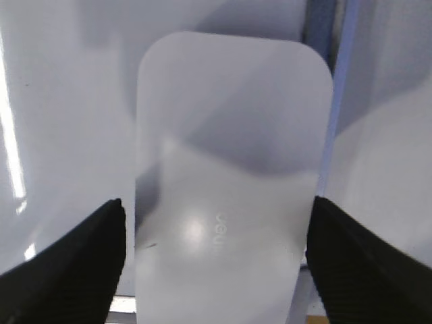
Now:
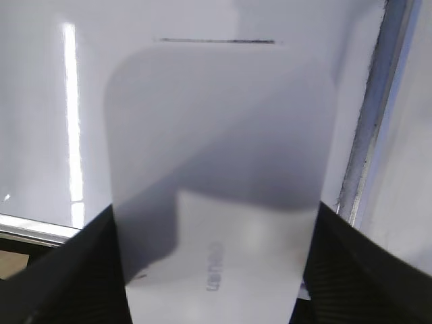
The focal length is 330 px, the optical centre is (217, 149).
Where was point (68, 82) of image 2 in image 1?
out of view
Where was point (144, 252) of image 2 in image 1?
moved
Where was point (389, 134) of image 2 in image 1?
[351, 79]
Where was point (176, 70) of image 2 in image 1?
out of view
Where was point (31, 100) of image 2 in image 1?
out of view
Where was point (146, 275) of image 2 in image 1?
moved
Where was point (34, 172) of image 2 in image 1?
out of view
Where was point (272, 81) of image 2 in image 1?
out of view
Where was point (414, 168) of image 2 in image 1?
[390, 130]
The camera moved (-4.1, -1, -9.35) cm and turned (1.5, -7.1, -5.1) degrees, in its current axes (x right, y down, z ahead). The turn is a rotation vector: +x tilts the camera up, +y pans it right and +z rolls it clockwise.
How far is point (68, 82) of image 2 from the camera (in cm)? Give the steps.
Match in image 1: out of view, so can't triangulate
Depth ≈ 24.6 cm
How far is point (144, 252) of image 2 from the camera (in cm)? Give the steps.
Match in image 1: it moved, so can't triangulate
Depth ≈ 10.3 cm
